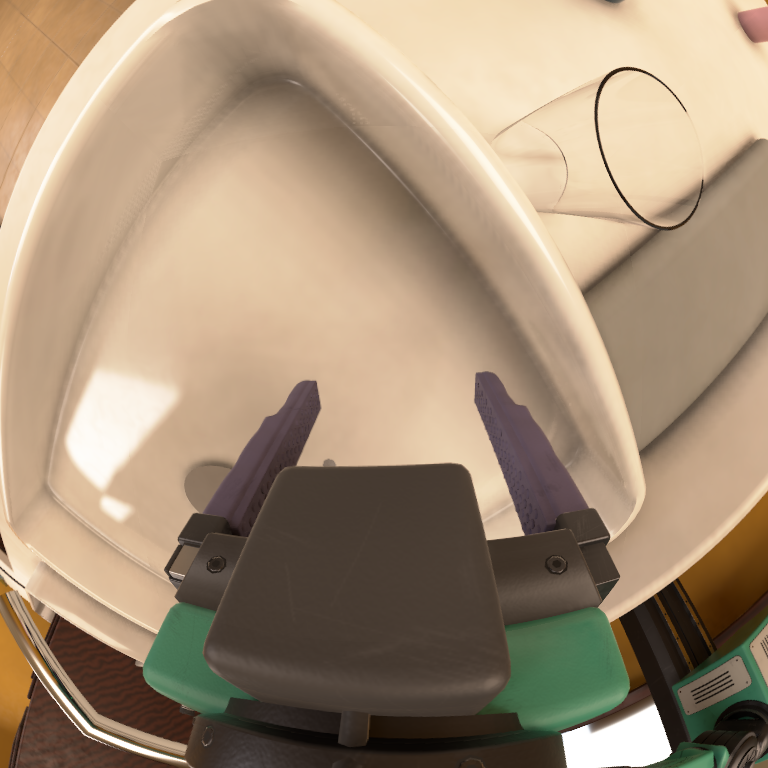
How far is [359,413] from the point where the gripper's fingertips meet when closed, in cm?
9.9

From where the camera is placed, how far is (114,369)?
227 mm

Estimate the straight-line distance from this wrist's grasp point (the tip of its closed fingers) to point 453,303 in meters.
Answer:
0.092

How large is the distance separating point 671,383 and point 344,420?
334 mm

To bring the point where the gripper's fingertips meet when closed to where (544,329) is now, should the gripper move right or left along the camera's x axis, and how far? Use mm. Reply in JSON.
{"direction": "right", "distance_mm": 80}

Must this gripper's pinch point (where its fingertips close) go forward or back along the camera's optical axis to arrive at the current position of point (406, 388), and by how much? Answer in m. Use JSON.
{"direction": "forward", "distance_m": 0.085}

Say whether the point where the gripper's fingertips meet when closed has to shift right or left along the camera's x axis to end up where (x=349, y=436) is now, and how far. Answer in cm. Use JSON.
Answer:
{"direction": "left", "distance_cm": 3.5}

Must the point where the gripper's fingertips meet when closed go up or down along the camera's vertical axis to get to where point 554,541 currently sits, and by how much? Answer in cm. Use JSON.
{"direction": "down", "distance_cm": 2.8}

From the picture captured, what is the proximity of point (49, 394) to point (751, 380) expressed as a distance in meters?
0.777

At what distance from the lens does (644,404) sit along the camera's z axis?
26.0cm

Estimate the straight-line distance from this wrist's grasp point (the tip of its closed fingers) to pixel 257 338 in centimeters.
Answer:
12.0

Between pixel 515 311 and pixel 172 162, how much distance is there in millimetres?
252

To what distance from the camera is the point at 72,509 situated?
0.323 m

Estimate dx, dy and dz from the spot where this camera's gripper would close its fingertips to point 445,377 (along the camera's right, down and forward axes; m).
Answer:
(0.041, -0.009, 0.082)

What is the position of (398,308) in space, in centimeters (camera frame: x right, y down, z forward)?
(1.0, -5.2, 22.3)

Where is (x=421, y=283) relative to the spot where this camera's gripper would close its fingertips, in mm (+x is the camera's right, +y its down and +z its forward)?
(19, -72, 47)

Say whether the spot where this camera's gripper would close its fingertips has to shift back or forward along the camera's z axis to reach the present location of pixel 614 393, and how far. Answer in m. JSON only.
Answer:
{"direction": "back", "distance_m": 0.023}

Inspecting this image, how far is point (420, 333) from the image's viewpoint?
233 mm

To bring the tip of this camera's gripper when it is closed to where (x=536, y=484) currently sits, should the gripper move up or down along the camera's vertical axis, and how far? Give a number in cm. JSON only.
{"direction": "down", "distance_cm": 2.5}

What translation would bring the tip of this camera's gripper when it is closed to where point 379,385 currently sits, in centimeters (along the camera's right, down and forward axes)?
(-1.0, -0.2, 8.2)
